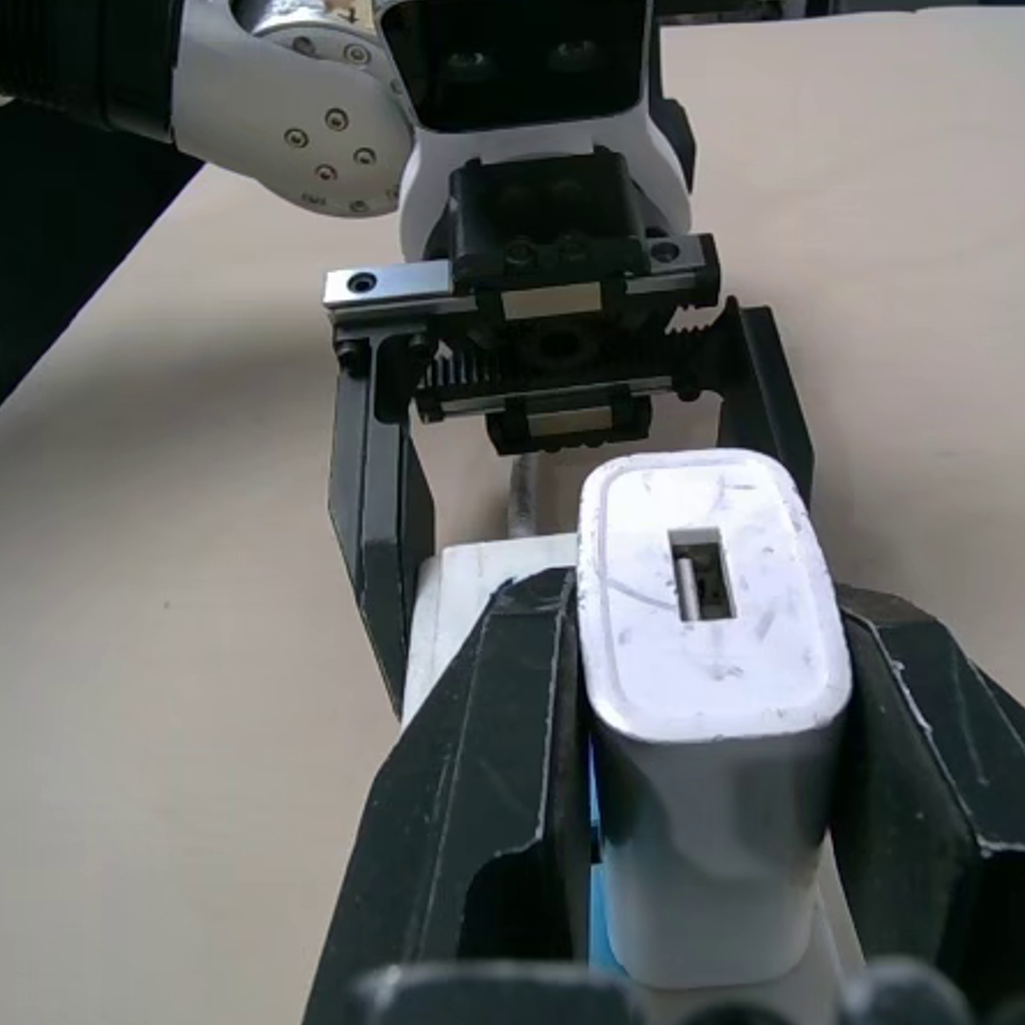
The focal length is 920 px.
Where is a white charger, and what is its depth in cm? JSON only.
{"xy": [707, 603], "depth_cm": 8.4}
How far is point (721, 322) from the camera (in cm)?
19.2
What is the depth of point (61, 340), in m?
0.295
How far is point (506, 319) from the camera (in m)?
0.181
